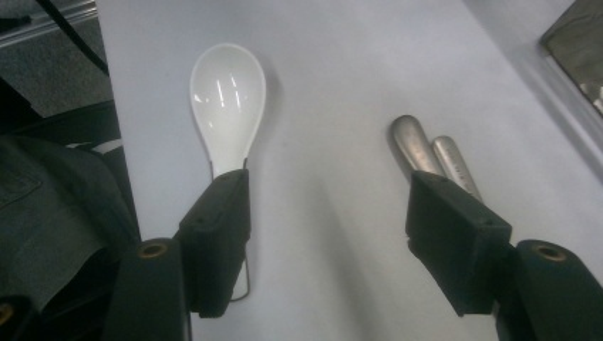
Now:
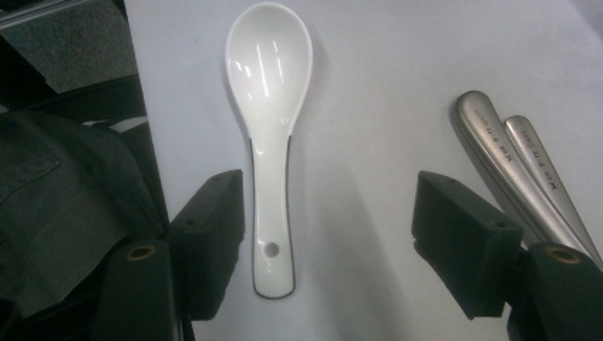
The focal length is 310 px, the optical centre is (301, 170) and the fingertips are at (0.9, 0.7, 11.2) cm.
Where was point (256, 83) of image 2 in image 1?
[217, 111]
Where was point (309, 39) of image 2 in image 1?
[262, 73]
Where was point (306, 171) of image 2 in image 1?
[261, 188]
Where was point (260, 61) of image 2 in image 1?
[220, 93]
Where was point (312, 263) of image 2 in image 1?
[267, 268]
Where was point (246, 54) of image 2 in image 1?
[208, 87]
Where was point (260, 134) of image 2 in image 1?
[220, 156]
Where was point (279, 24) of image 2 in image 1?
[236, 61]
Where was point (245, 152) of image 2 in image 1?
[207, 173]
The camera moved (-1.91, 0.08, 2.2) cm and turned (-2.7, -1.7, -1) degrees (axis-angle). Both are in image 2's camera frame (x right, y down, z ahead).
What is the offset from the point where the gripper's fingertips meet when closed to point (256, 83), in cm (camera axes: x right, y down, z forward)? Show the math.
Same point in image 1: (217, 111)
Lens distortion: small
Corrected for the turn = (217, 111) rotated by (2.7, 1.7, 1) degrees = (227, 95)
Shift in x = 227 - 256 = -29 px
Pixels from centre = 227 - 301 = -74 px
Depth = (focal length * move right - pixels from centre * move ahead) / shift = (310 * (-1.91) - (-74) * 2.2) / (-29) = (-592.1 - (-162.8)) / (-29) = -429.3 / (-29) = 14.8 cm
Right of the camera = (x - centre x) * depth / focal length = (256 - 301) * 14.8 / 310 = -2.1 cm
Down from the camera = (y - centre y) * depth / focal length = (83 - 170) * 14.8 / 310 = -4.2 cm
From the fingertips = (right, down, depth) - fingertips = (-2.1, -4.2, 14.8) - (0.9, 0.7, 11.2) = (-3.0, -4.9, 3.6) cm
Between the fingers? no
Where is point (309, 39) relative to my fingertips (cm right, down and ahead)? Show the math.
Same point in image 1: (262, 73)
Lens distortion: small
Corrected for the turn = (262, 73) rotated by (2.7, 1.7, 1) degrees = (273, 56)
Shift in x = 273 - 309 = -36 px
Pixels from centre = 273 - 301 = -28 px
Depth = (focal length * move right - pixels from centre * move ahead) / shift = (310 * (-1.91) - (-28) * 2.2) / (-36) = (-592.1 - (-61.6)) / (-36) = -530.5 / (-36) = 14.7 cm
Right of the camera = (x - centre x) * depth / focal length = (309 - 301) * 14.7 / 310 = 0.4 cm
Down from the camera = (y - centre y) * depth / focal length = (39 - 170) * 14.7 / 310 = -6.2 cm
From the fingertips = (right, down, depth) - fingertips = (0.4, -6.2, 14.7) - (0.9, 0.7, 11.2) = (-0.5, -6.9, 3.5) cm
Between the fingers? no
